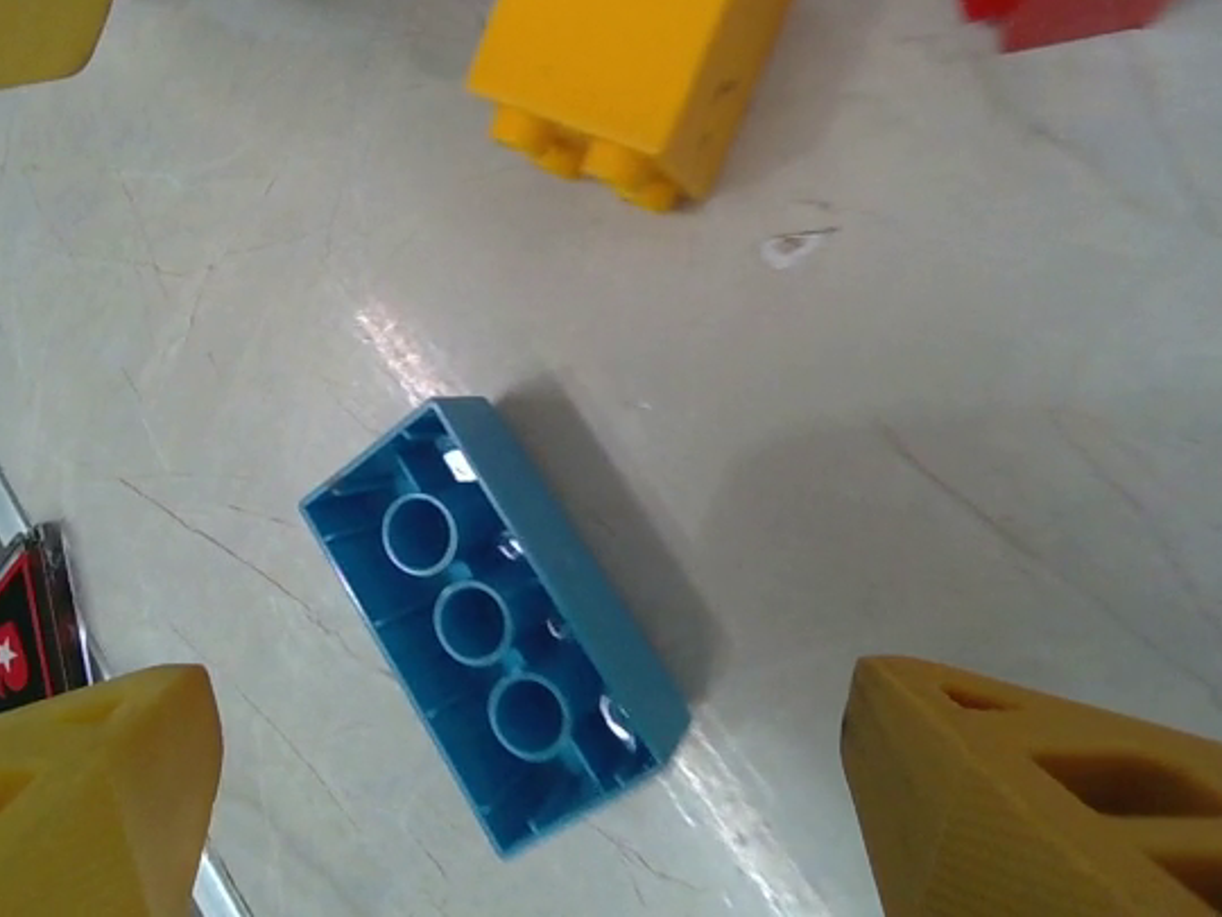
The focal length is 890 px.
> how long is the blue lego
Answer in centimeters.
6.2 cm.
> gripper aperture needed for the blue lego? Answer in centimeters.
3.6 cm.
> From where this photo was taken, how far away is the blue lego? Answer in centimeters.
13.7 cm.
